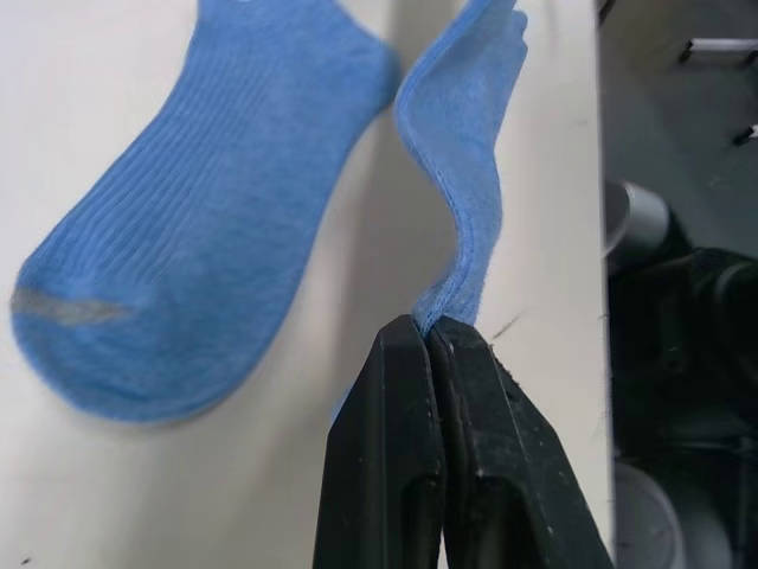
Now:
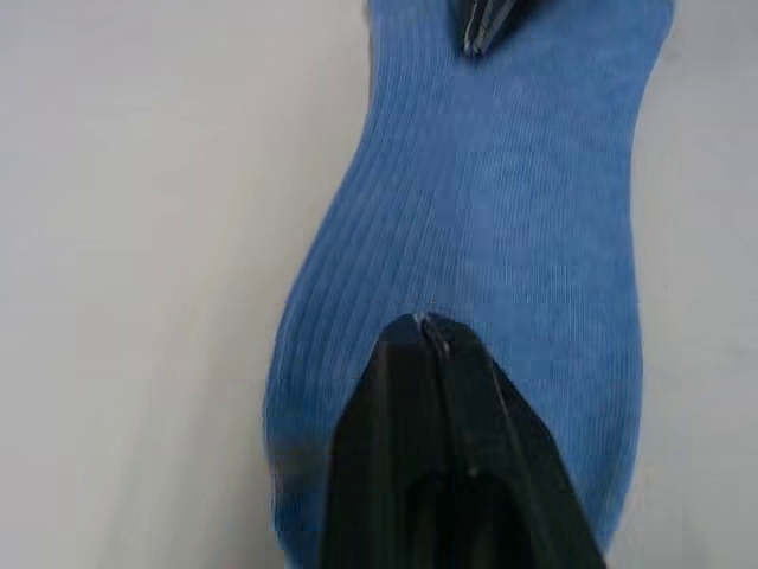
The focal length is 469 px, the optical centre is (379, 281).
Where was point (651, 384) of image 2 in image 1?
[301, 314]
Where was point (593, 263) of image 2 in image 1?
[286, 229]
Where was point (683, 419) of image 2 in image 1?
[314, 337]
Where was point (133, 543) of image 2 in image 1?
out of view
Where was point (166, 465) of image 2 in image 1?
out of view
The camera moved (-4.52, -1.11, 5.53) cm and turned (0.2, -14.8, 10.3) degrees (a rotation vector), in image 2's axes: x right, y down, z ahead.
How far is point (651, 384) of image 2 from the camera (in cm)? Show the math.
In image 1: (301, 314)
Lens distortion: small
With the camera's turn undone = (301, 314) rotated by (-0.2, 14.8, -10.3) degrees = (430, 318)
Shift in x = 430 − 651 = -221 px
Pixels from centre = 430 − 379 = 51 px
Depth = (focal length × move right − pixels from centre × move ahead) / shift = (469 × (-4.52) − 51 × 5.53) / (-221) = (-2119.88 − 282.03) / (-221) = -2401.91 / (-221) = 10.9 cm
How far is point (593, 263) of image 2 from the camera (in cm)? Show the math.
In image 1: (286, 229)
Lens distortion: small
With the camera's turn undone = (286, 229) rotated by (-0.2, 14.8, -10.3) degrees = (400, 238)
Shift in x = 400 − 593 = -193 px
Pixels from centre = 400 − 379 = 21 px
Depth = (focal length × move right − pixels from centre × move ahead) / shift = (469 × (-4.52) − 21 × 5.53) / (-193) = (-2119.88 − 116.13) / (-193) = -2236.01 / (-193) = 11.6 cm
